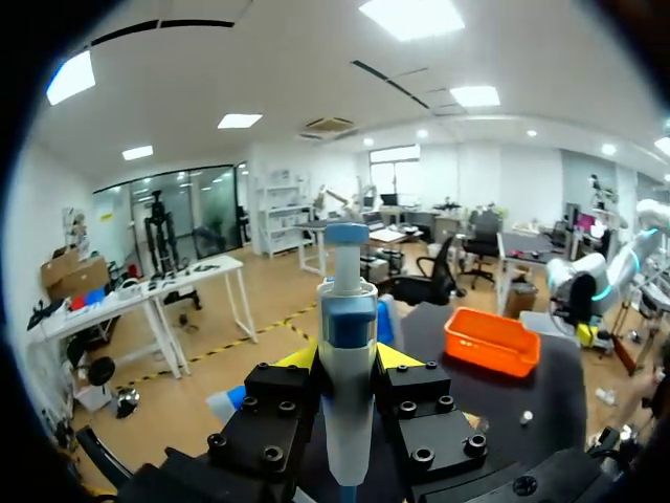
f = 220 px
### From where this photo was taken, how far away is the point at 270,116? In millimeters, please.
2875

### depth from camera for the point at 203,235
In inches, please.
185.2

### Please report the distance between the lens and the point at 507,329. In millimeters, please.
525

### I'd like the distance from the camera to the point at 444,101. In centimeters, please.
239.0

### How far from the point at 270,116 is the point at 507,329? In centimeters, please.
387.0

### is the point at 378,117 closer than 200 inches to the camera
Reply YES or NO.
YES

